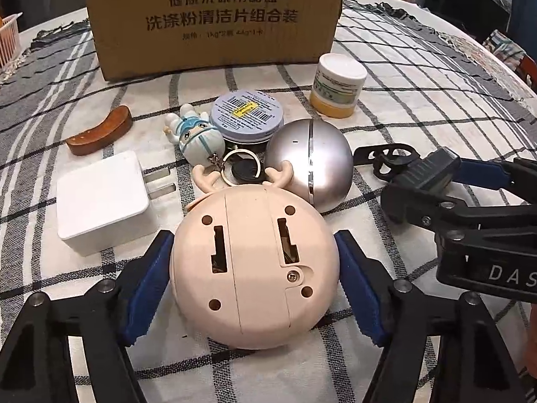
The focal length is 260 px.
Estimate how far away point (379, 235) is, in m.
0.14
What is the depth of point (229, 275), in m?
0.09
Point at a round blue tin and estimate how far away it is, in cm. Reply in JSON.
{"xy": [246, 117], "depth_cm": 16.5}
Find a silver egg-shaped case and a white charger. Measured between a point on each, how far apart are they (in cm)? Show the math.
Silver egg-shaped case: at (310, 166), depth ≈ 13.0 cm
White charger: at (103, 201), depth ≈ 11.5 cm
Difference across the image ≈ 10.5 cm
Depth difference = 13.0 − 11.5 = 1.5 cm
Distance = √(difference across the image² + depth difference²) = √(10.5² + 1.5²) = 10.6 cm
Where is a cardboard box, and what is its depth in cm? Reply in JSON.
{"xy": [214, 0], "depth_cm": 17.8}
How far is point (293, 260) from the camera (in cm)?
9.3
